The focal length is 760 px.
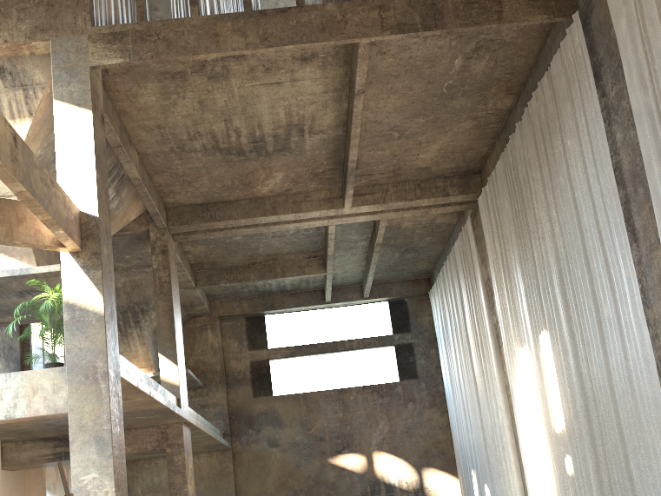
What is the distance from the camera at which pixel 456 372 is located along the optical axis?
2428 cm

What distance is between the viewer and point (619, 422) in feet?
39.6

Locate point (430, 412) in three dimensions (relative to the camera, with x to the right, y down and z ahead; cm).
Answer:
(365, 598, 2743)

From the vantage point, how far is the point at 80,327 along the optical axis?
36.8 ft

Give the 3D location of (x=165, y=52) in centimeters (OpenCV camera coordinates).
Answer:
(-266, -311, 1272)

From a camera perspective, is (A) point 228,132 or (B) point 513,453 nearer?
(A) point 228,132

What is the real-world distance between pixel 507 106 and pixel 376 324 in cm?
4121

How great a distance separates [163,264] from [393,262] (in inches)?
382

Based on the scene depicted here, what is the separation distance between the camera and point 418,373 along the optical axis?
1099 inches

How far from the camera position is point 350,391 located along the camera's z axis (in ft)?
90.7

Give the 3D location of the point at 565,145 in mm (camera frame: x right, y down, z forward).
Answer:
(4067, -1745, 13562)

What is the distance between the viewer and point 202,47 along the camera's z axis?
41.9 ft

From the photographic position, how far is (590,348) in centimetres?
1317

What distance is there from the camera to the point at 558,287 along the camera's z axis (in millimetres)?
14254

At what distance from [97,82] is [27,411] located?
549cm

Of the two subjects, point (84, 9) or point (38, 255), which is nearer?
point (84, 9)

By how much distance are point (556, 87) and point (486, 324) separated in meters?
7.92

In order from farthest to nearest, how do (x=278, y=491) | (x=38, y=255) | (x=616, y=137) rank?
(x=278, y=491), (x=38, y=255), (x=616, y=137)

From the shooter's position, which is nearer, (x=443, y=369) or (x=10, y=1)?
(x=10, y=1)

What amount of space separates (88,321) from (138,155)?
643 centimetres

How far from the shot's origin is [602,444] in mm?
12858

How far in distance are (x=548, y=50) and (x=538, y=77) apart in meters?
0.71

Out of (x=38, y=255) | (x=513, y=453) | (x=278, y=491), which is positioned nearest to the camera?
(x=38, y=255)
